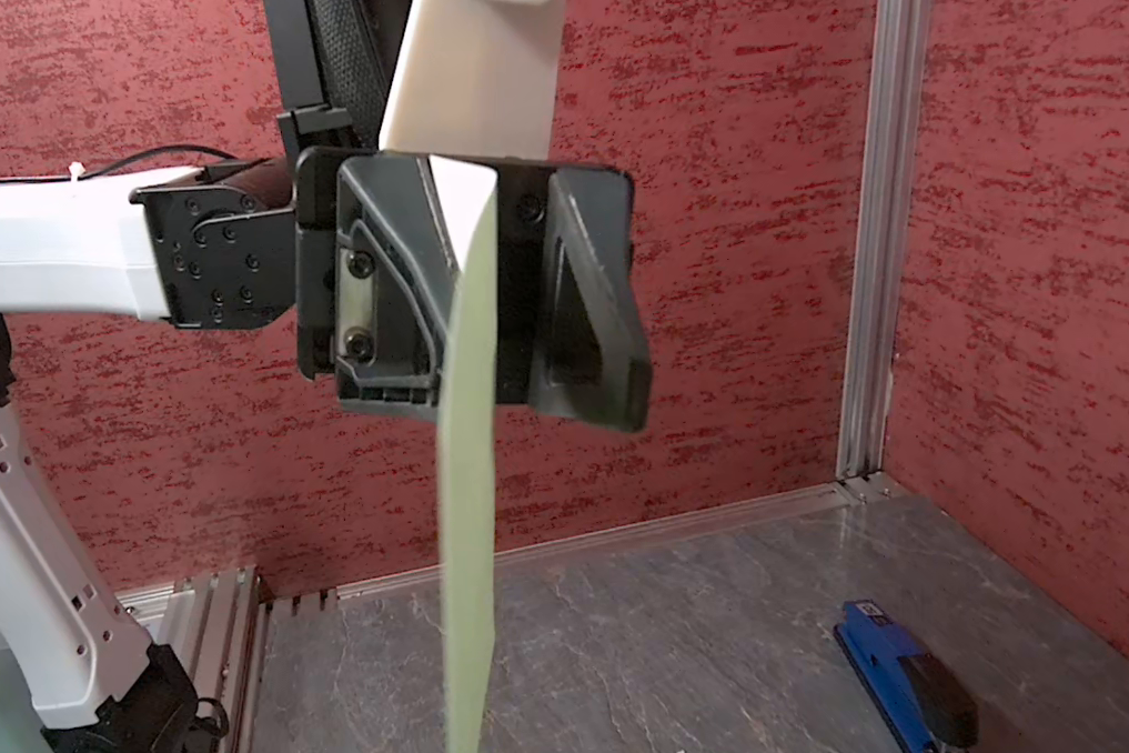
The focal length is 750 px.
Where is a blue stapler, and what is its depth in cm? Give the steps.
Pixel: (929, 712)
Edge pixels: (882, 714), (951, 673)
Apparent size = √((951 − 882)² + (714 − 673)²) = 80 px
True size ≈ 5.9 cm
Distance = focal length × true size ÷ apparent size = 750 × 5.9 ÷ 80 = 55.3 cm
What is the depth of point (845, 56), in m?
0.74
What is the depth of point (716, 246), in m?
0.79
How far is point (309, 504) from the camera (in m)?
0.83
